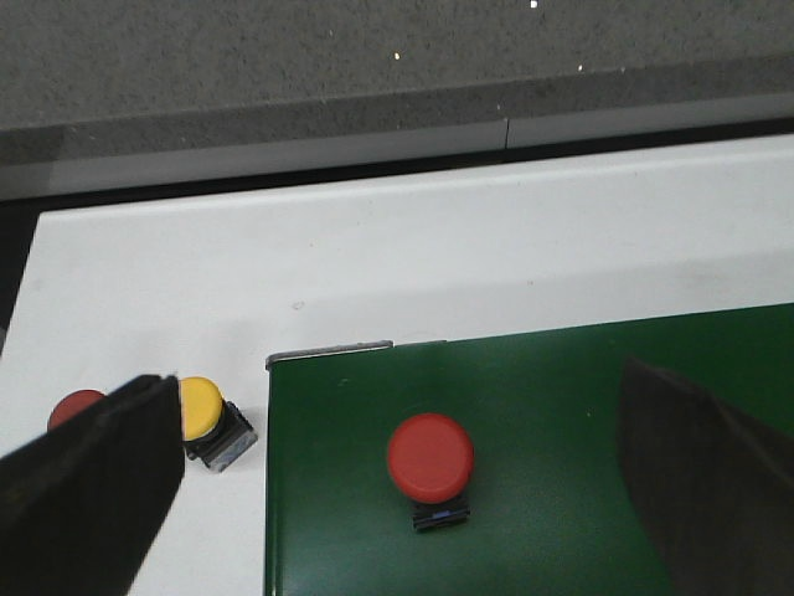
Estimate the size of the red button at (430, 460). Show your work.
Physical span ≈ 4.2 cm
Endpoints: (430, 414), (430, 503)
Apparent span = 503 - 414 = 89 px
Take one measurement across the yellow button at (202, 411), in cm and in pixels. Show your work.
Physical span ≈ 3.4 cm
Endpoints: (200, 377), (204, 434)
Apparent span = √((204 - 200)² + (434 - 377)²) = 57 px
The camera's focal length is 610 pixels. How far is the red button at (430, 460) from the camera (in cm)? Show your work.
Depth = focal length × physical span / apparent span = 610 × 4.2 / 89 = 28.8 cm
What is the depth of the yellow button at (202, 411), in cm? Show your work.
Depth = focal length × physical span / apparent span = 610 × 3.4 / 57 = 36.4 cm
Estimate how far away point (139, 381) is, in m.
0.10
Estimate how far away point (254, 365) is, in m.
0.45
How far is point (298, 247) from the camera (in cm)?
49.6
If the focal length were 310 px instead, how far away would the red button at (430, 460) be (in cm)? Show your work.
Depth = focal length × physical span / apparent span = 310 × 4.2 / 89 = 14.6 cm
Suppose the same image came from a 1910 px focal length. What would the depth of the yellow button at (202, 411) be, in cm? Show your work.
Depth = focal length × physical span / apparent span = 1910 × 3.4 / 57 = 113.9 cm
